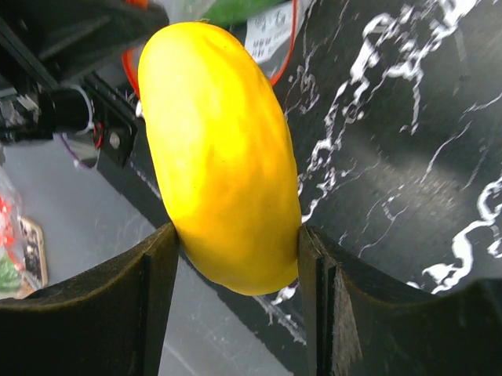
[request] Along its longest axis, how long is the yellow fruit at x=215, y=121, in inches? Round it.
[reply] Best guess, 4 inches.
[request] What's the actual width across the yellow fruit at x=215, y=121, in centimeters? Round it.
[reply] It measures about 5 centimeters.
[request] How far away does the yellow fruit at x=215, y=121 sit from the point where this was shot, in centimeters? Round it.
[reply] 12 centimeters or so.
